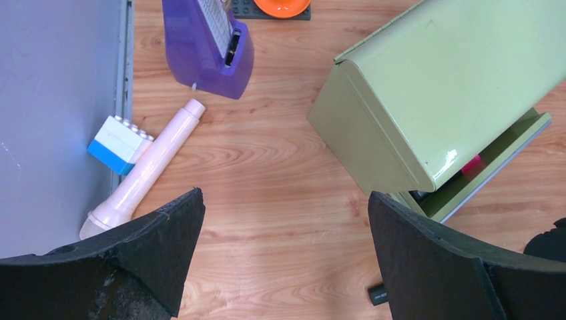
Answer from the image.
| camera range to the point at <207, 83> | 41.0cm |
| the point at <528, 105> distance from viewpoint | 28.3cm |
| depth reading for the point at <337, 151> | 42.2cm |
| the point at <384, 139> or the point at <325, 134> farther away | the point at <325, 134> |
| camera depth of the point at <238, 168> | 42.6cm |
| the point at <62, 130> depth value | 34.2cm |
